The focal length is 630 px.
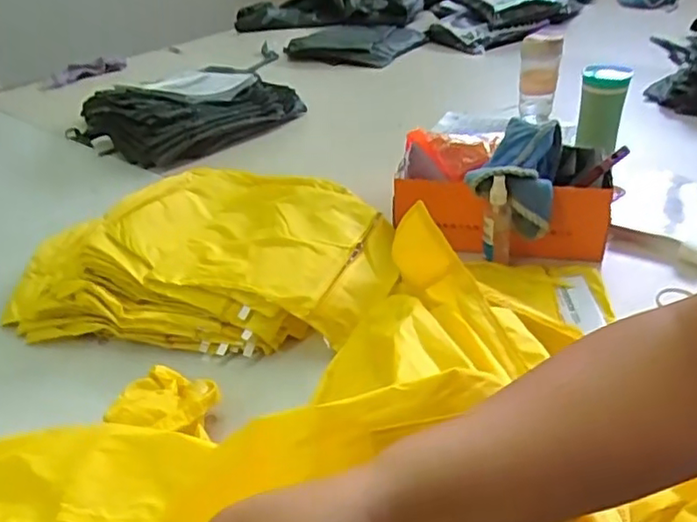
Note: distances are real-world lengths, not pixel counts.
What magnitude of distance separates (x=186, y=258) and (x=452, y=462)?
0.628 meters

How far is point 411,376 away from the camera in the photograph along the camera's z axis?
537mm

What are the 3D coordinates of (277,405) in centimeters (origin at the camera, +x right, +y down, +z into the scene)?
(-8.3, 16.9, 72.9)

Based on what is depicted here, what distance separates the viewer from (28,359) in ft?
2.631

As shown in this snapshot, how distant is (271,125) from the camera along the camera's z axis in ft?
5.005

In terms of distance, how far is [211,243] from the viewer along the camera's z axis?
0.917 metres

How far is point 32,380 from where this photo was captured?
764 millimetres

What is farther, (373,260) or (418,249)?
(373,260)

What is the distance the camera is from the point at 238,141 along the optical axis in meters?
1.436

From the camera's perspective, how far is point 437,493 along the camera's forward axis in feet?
0.995

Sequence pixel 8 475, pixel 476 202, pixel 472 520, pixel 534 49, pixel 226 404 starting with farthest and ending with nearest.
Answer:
1. pixel 534 49
2. pixel 476 202
3. pixel 226 404
4. pixel 8 475
5. pixel 472 520

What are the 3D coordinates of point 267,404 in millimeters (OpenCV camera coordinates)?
(-95, 168, 731)

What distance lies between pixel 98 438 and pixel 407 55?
2110 mm

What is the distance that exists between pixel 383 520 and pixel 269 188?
806 millimetres

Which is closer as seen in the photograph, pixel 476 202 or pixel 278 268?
pixel 278 268

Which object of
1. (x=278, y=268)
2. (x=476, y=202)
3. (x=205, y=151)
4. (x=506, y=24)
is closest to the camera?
(x=278, y=268)

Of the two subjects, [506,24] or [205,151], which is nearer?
[205,151]

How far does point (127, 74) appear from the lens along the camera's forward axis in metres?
1.960

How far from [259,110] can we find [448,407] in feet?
4.104

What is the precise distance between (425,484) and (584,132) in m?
1.002

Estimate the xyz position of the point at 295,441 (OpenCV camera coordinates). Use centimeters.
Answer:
(-3.1, 10.5, 36.3)

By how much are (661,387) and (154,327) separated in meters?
0.617

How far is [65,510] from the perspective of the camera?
0.518m
